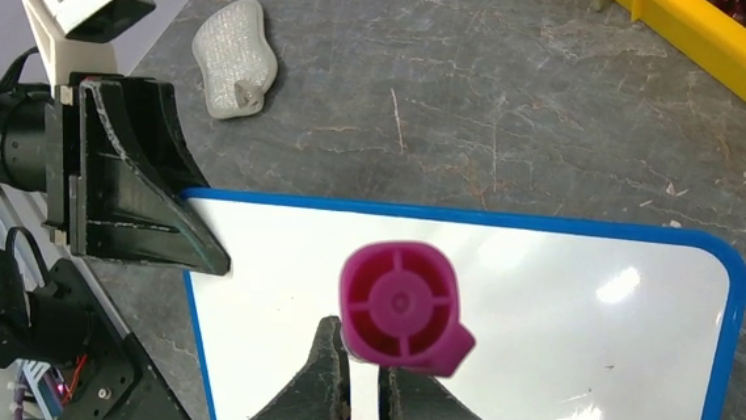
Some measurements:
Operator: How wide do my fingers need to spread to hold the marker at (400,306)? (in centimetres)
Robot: ~2.0 centimetres
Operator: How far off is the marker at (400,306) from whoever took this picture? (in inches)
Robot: ~3.4 inches
